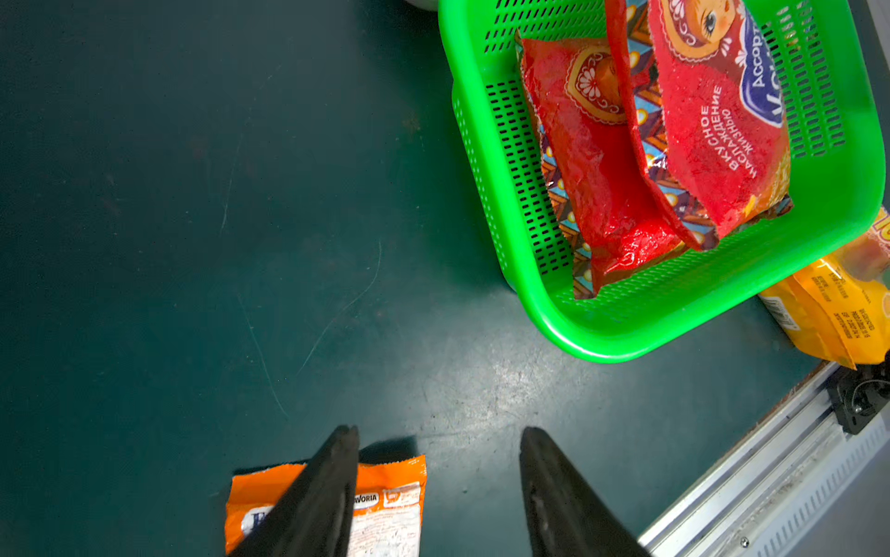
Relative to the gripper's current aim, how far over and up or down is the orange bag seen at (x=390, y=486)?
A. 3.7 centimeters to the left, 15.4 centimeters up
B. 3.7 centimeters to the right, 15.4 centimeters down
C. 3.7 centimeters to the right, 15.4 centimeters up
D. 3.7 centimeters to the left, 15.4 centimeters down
D
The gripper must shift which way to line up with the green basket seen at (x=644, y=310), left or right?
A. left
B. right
B
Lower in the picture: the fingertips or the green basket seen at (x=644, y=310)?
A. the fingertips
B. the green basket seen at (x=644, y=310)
A
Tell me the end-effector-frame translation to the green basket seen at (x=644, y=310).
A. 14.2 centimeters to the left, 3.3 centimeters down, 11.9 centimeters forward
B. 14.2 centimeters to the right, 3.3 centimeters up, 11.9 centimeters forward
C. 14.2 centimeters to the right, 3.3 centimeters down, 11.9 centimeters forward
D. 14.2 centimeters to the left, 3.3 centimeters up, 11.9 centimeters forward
C
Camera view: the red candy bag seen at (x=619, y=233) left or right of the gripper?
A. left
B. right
B
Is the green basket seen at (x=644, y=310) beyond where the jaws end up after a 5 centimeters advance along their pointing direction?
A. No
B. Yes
B
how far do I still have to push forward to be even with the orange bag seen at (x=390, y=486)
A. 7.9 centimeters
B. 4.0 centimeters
A
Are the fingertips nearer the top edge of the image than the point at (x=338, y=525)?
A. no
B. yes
B
